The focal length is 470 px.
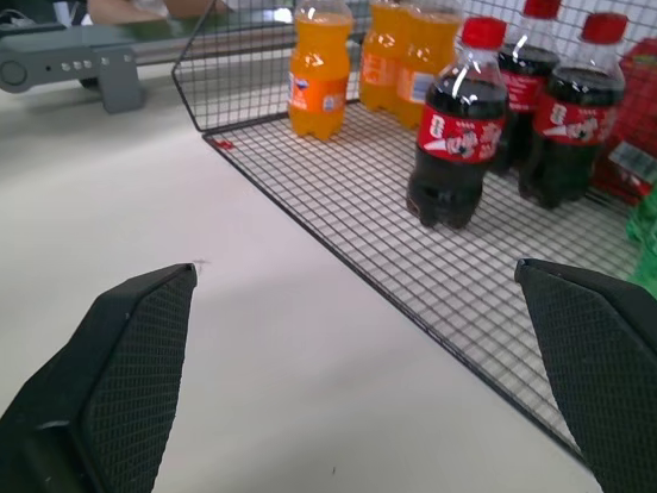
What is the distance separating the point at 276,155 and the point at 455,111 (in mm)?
197

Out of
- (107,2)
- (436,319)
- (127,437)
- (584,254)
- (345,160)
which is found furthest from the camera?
(107,2)

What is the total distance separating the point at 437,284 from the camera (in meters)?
0.341

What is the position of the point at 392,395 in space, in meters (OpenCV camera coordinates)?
(0.036, 0.084, 0.262)

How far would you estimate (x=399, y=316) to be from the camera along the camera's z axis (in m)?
0.313

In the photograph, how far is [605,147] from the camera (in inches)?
17.96

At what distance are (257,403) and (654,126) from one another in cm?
42.4

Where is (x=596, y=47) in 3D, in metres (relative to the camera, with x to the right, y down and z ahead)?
(0.206, -0.153, 0.364)

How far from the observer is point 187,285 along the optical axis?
0.097m

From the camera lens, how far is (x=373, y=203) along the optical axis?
0.422 metres

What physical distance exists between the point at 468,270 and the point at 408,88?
0.265 meters

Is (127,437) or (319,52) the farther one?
(319,52)

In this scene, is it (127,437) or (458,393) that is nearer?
(127,437)

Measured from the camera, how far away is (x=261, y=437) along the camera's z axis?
234 millimetres

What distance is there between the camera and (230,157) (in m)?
0.463

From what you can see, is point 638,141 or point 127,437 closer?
point 127,437

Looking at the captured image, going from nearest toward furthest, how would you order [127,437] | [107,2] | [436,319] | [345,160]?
1. [127,437]
2. [436,319]
3. [345,160]
4. [107,2]

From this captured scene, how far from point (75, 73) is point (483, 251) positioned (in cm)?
44.7

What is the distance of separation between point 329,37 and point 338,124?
9.4 centimetres

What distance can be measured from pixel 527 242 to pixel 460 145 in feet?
0.348

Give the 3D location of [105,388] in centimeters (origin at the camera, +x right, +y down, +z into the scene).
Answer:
(-3.0, 1.9, 6.1)

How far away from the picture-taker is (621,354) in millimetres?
70

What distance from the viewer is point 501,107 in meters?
0.346
